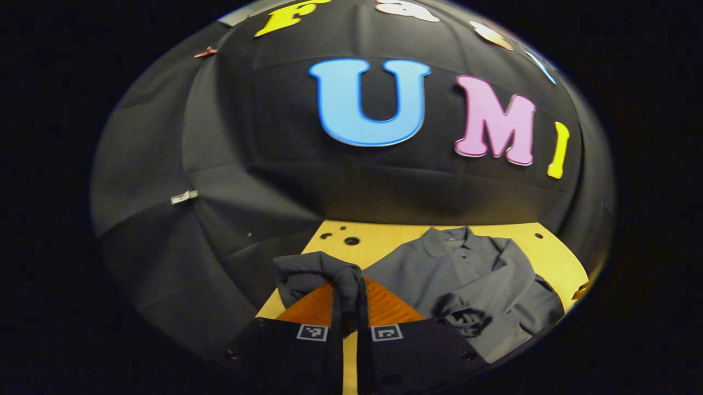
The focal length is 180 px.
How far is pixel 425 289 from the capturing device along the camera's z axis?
0.332 m

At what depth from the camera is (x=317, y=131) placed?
46.6cm

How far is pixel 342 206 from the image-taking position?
618mm

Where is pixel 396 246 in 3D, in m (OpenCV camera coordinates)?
(0.141, 0.157, 0.514)

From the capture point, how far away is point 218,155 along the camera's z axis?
18.38 inches

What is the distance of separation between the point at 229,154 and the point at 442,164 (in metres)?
0.714

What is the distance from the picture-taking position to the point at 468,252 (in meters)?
0.426

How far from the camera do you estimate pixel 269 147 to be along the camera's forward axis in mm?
502

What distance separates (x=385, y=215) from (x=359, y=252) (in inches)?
7.49

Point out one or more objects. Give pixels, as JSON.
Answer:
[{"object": "metal clip", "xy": [184, 196]}]

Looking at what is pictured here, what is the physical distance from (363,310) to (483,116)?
0.613m

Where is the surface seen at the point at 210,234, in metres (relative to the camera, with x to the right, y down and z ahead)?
(-0.515, 0.136, 0.480)

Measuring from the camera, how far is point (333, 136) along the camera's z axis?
1.532 feet

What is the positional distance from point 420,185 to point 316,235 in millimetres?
401

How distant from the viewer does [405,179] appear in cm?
52.3

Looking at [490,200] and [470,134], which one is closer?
[470,134]

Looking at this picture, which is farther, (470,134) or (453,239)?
(453,239)

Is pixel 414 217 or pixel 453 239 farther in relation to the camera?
pixel 414 217
